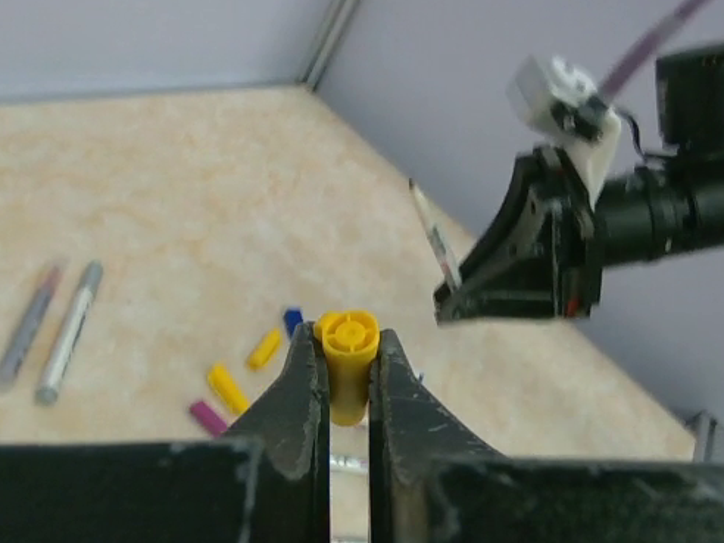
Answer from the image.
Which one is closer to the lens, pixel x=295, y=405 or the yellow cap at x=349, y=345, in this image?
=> pixel x=295, y=405
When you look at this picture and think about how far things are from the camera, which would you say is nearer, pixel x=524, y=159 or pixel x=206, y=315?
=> pixel x=524, y=159
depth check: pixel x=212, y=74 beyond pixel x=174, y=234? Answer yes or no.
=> yes
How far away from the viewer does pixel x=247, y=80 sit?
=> 79.6 centimetres
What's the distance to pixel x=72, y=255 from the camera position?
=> 43.6 centimetres
